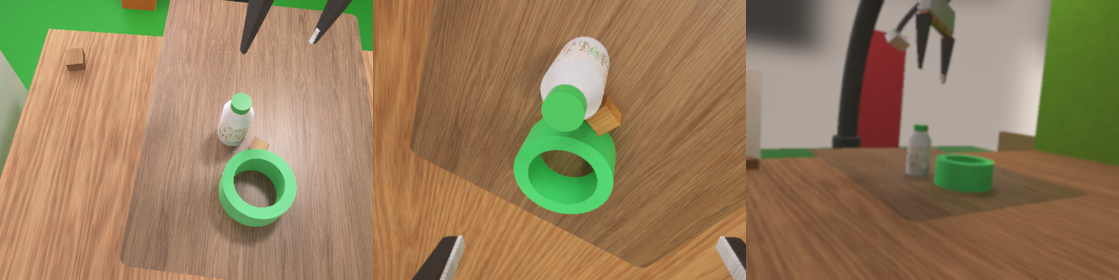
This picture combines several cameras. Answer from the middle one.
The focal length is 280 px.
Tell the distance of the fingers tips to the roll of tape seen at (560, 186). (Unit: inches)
~9.4 in
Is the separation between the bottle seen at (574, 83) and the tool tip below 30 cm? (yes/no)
yes
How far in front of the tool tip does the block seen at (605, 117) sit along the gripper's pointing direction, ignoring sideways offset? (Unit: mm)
~177 mm
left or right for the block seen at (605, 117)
right
